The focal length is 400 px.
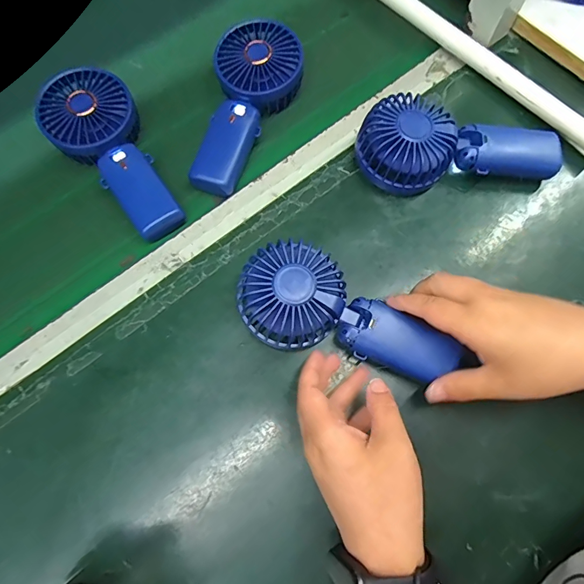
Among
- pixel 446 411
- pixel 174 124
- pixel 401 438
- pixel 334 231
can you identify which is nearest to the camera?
pixel 401 438

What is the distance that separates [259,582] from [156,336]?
0.202 m

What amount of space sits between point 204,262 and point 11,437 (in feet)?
0.674

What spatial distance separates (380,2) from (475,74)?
0.452 ft

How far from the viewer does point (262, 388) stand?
33.5 centimetres

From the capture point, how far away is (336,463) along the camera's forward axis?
0.812 ft

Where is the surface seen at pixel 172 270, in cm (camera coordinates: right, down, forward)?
(-10.9, -2.0, 36.6)

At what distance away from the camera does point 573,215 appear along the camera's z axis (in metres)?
0.378

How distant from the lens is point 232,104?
0.393 metres

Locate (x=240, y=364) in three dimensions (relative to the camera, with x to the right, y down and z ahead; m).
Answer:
(-0.043, 0.061, 0.340)

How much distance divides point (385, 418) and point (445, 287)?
0.113 m

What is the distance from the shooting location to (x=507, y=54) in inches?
17.30

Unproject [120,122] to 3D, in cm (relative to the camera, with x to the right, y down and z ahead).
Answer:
(-16.2, -16.1, 38.1)

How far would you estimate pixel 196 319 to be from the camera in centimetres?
35.0

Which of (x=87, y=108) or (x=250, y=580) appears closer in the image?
(x=250, y=580)

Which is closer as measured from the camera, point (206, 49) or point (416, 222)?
point (416, 222)

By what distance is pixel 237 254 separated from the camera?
0.366 metres

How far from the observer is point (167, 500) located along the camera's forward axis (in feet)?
1.005

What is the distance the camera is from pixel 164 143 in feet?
1.344

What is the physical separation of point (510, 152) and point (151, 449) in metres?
0.399

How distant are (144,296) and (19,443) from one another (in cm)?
14.7

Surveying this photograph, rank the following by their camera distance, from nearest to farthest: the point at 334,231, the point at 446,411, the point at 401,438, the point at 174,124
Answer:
the point at 401,438 < the point at 446,411 < the point at 334,231 < the point at 174,124

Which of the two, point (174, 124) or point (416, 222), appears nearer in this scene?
point (416, 222)
